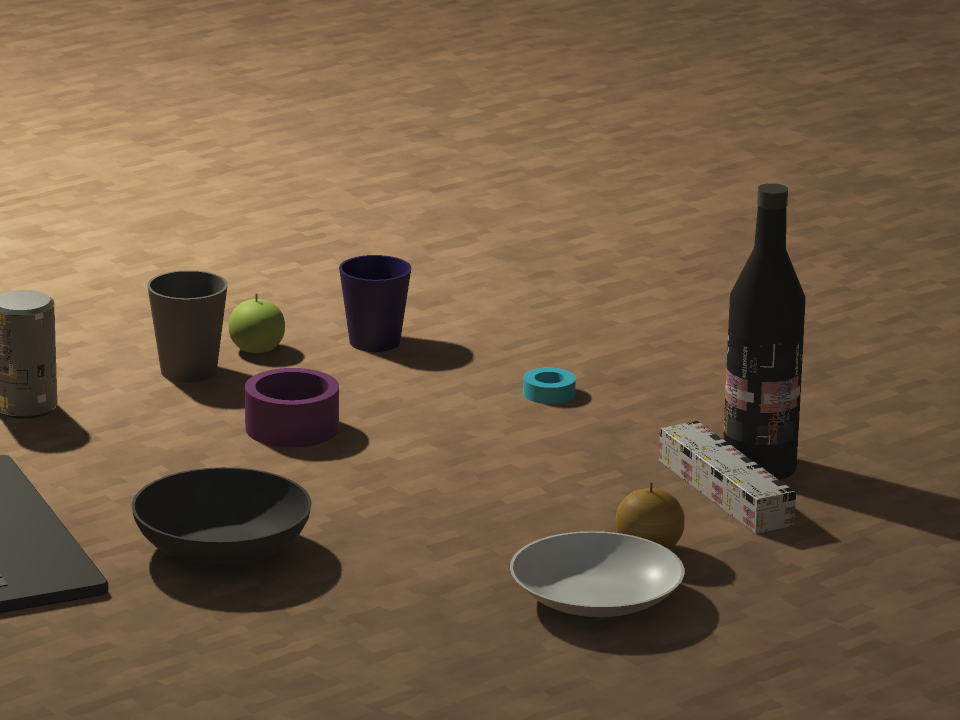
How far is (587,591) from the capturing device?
344.4 cm

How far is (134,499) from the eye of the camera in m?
3.516

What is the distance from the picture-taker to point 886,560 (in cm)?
352.6

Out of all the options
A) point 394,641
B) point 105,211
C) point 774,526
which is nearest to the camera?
point 394,641

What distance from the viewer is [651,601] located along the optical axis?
11.059 ft

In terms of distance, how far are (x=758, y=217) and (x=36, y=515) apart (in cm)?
76.9

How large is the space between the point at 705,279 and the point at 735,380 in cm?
56.0

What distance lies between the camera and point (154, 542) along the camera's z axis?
11.370ft

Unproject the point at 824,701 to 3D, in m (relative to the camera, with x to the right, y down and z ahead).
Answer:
(0.307, 0.304, 3.254)

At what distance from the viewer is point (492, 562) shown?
3.508m

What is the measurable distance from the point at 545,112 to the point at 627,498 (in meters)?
1.333

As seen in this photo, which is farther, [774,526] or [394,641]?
[774,526]

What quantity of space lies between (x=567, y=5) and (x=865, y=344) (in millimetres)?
1309

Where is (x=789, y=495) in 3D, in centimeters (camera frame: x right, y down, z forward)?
(30.3, 13.3, 357.8)

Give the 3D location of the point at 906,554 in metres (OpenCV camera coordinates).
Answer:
(0.414, 0.189, 3.539)

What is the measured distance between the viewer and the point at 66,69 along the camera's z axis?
16.094 ft

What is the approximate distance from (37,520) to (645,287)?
922 mm

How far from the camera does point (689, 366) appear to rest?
13.032ft

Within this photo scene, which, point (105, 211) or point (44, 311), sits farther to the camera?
point (105, 211)

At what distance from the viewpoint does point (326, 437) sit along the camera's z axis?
12.364 feet

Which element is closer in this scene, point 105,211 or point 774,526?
point 774,526

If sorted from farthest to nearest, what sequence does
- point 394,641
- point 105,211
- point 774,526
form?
point 105,211
point 774,526
point 394,641

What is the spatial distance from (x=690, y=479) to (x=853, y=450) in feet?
0.646
